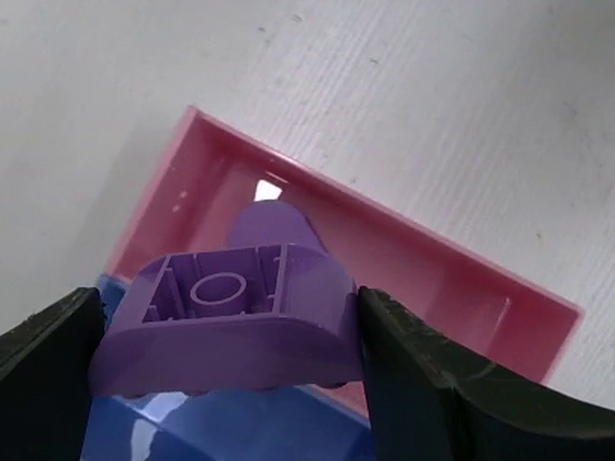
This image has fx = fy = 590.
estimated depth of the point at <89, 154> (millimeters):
299
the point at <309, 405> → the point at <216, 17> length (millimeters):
201
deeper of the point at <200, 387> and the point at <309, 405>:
point at <309, 405>
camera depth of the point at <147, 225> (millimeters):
234
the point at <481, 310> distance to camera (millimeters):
290
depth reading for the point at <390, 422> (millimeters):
116
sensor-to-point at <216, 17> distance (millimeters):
299
